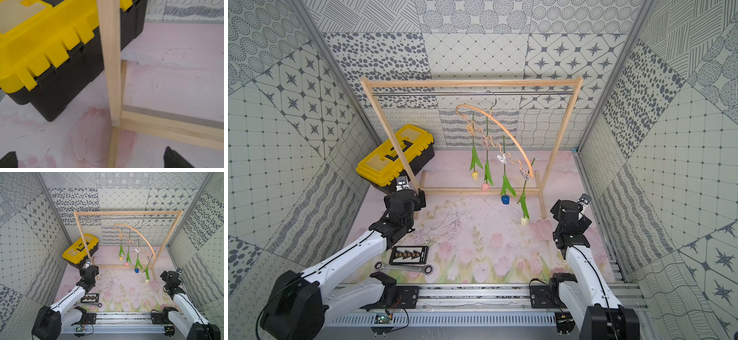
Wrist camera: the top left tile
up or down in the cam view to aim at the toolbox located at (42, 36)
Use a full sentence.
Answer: Pointing the TCP at the toolbox located at (42, 36) means moving it in the image up.
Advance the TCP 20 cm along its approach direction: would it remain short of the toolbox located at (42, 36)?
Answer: No
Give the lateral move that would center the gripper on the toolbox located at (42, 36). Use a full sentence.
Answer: Taken left-right from the claw, the toolbox located at (42, 36) is located 6.0 cm to the left.
